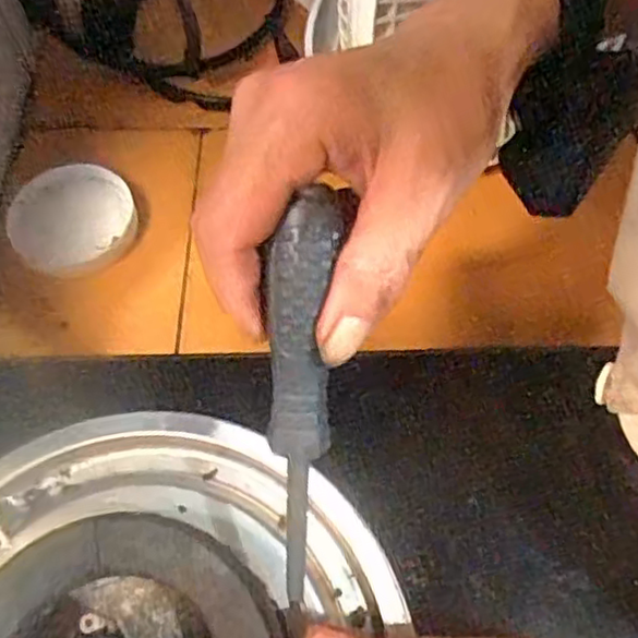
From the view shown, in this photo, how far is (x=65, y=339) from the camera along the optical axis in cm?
43.5

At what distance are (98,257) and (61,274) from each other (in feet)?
0.08

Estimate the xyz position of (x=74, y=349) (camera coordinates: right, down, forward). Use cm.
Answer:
(-14.5, 1.8, 43.3)

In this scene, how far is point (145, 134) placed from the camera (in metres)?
0.52

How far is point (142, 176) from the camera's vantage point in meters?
0.50

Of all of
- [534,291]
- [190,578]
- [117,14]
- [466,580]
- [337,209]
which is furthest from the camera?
[117,14]

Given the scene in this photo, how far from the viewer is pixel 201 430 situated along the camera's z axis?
308 millimetres

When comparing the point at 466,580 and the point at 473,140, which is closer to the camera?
the point at 473,140

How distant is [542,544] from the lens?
0.950 ft

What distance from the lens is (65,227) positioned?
0.47 meters

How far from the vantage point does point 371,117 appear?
0.639 feet

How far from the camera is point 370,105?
0.640 ft

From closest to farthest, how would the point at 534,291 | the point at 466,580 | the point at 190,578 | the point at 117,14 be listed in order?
the point at 190,578, the point at 466,580, the point at 534,291, the point at 117,14

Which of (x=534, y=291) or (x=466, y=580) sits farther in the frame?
(x=534, y=291)

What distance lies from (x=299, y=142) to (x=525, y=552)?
0.622ft

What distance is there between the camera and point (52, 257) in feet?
1.51

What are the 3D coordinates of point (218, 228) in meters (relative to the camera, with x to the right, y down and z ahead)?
(-0.027, -0.024, 0.197)

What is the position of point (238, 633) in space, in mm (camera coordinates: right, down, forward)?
(-27, 104, 243)

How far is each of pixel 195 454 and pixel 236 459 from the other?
0.02 m

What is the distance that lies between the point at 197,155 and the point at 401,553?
0.33 m

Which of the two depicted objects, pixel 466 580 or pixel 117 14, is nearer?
pixel 466 580

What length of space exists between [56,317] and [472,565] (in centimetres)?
28.5

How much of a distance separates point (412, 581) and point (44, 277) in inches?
11.68
